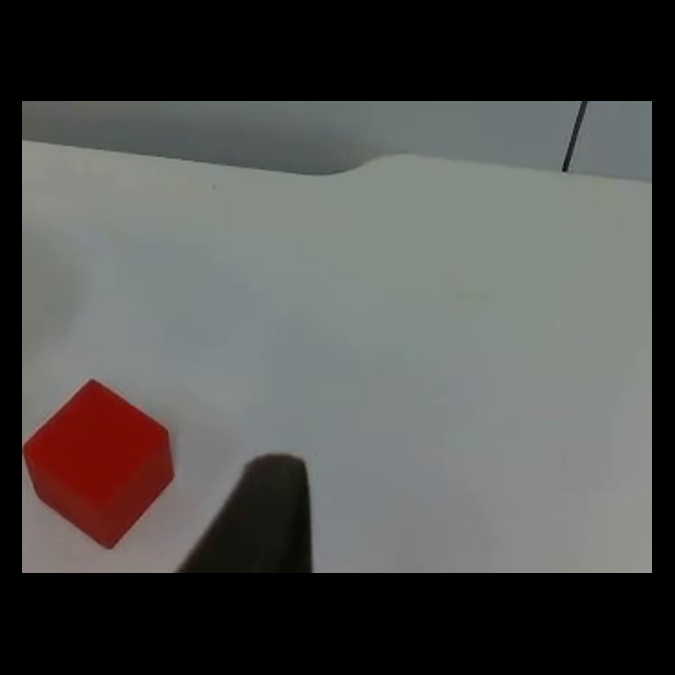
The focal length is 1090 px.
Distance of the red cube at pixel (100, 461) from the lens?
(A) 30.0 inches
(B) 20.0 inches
B
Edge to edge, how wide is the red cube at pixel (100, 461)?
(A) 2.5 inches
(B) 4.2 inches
A
